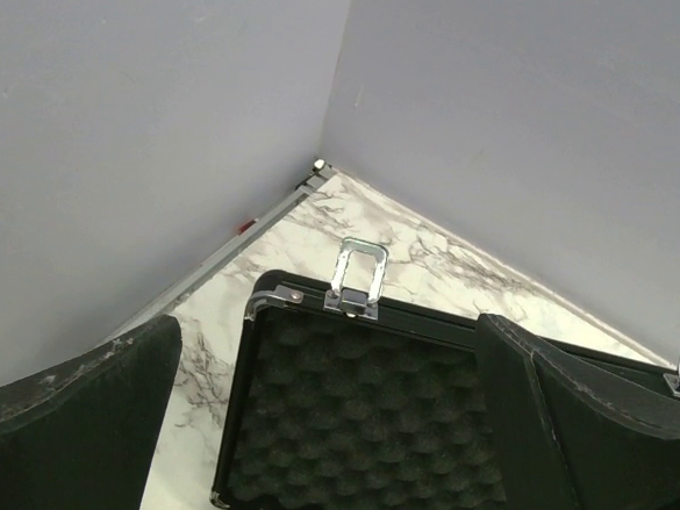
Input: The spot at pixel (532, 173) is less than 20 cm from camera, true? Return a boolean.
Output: False
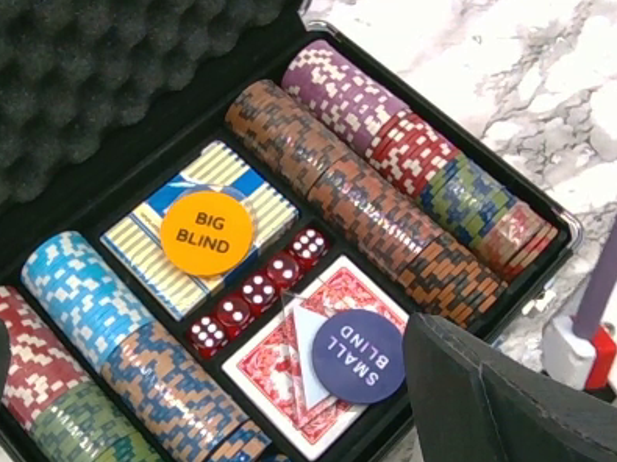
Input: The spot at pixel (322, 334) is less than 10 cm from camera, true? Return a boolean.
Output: False
